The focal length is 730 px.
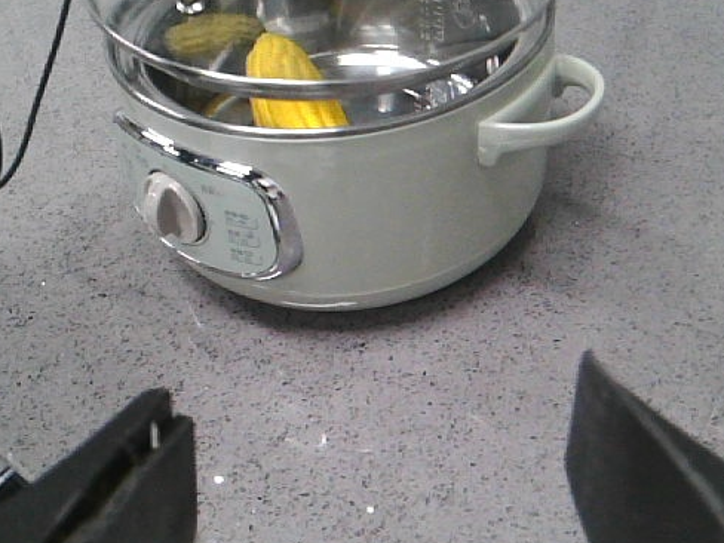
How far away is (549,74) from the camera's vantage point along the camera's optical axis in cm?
35.5

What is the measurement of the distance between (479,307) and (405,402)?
7.5 cm

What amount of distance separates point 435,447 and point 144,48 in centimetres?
25.8

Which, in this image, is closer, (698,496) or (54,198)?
(698,496)

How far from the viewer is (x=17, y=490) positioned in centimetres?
36.3

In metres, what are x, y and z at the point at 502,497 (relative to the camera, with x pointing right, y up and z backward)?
(0.063, -0.102, -0.336)

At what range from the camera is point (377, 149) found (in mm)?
317

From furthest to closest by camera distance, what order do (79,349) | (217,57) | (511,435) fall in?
(217,57)
(79,349)
(511,435)

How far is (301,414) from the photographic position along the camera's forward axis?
14.70 inches

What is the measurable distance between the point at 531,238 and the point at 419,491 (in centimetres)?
18.0

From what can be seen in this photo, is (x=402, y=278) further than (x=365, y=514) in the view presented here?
Yes

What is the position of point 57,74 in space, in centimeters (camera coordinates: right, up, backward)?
(-26.0, 16.8, -62.1)

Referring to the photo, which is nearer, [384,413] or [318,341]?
[384,413]

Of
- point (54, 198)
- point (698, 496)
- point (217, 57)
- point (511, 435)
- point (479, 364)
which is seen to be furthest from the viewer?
point (54, 198)

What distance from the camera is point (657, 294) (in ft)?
1.35

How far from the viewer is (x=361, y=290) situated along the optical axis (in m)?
0.38

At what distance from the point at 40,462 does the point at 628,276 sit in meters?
0.33

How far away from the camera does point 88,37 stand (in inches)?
26.10

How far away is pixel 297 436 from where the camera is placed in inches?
14.34

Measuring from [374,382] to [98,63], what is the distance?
1.364 feet

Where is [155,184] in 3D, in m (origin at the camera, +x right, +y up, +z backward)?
(-0.099, 0.042, -0.349)

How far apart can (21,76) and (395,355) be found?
439 mm

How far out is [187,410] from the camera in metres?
0.38
